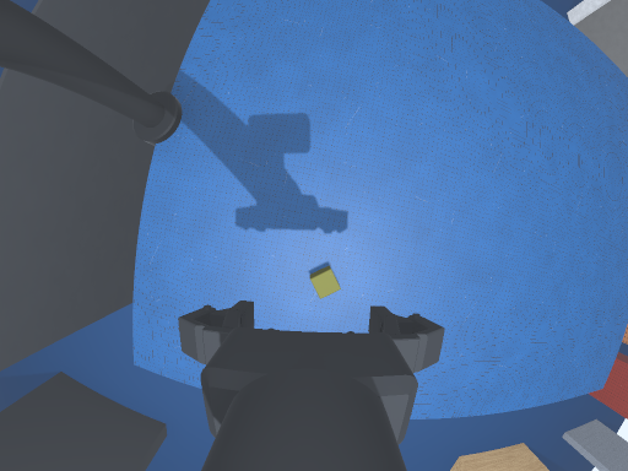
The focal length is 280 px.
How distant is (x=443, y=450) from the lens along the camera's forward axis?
120.8 centimetres

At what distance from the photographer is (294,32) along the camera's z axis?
38.7 centimetres

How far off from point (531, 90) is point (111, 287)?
1087 millimetres

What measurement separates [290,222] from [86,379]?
5.842 feet

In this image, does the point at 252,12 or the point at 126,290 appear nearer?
the point at 252,12

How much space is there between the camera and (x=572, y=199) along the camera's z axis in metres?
0.41

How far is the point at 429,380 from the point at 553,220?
402 millimetres

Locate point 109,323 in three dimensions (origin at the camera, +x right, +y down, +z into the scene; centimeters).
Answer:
(-105.2, 45.2, 111.8)

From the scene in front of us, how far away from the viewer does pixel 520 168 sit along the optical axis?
0.41 metres

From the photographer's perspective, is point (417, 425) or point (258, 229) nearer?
point (258, 229)

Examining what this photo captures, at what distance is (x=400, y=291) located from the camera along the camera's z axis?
0.41 metres

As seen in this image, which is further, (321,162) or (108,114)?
(108,114)

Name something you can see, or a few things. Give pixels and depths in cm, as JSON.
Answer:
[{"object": "block", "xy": [324, 282], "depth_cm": 37.9}]

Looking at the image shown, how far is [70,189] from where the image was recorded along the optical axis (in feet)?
1.28

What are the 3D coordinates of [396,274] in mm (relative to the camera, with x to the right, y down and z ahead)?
(127, 59, 414)

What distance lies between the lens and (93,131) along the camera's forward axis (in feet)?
1.37

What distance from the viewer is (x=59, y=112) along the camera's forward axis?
0.31m

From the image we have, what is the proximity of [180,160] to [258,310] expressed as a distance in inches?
10.51
